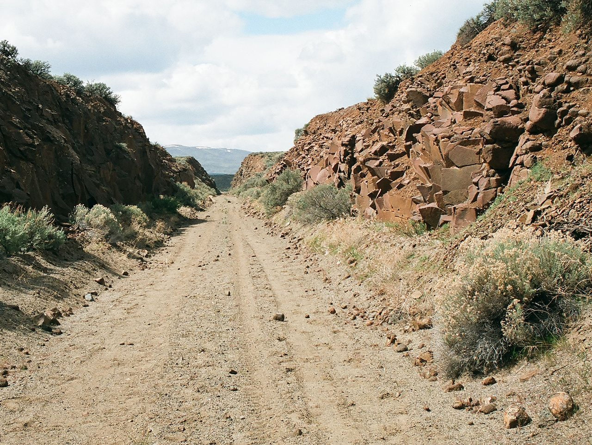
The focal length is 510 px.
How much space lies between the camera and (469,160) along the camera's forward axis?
430 inches

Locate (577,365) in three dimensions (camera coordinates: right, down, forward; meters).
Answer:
(2.81, 1.42, 5.07)

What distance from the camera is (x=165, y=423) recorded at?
560 cm

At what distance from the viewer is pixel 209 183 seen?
7869 centimetres

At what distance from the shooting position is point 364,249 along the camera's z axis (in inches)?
521

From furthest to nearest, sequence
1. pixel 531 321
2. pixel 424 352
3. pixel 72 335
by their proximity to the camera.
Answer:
pixel 72 335
pixel 424 352
pixel 531 321

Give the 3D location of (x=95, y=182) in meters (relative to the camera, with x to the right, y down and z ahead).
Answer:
(-8.26, -1.65, 20.94)

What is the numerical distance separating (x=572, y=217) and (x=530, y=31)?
7808 millimetres

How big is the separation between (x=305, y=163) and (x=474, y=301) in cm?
2410

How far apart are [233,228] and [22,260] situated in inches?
546

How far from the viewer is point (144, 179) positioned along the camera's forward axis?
29766 millimetres

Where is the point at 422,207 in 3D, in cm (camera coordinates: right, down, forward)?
(291, -34, 1171)

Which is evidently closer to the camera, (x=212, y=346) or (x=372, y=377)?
(x=372, y=377)

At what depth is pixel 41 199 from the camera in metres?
15.9

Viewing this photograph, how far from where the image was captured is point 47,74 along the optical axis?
77.8 feet

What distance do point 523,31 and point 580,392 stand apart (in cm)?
1112

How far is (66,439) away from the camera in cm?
530

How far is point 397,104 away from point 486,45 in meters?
4.61

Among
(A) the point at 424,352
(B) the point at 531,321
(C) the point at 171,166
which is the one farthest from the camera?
(C) the point at 171,166

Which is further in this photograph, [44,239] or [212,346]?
[44,239]

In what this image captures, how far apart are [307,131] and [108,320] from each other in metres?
28.7

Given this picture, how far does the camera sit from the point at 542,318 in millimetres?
6020

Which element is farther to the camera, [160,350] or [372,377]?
[160,350]
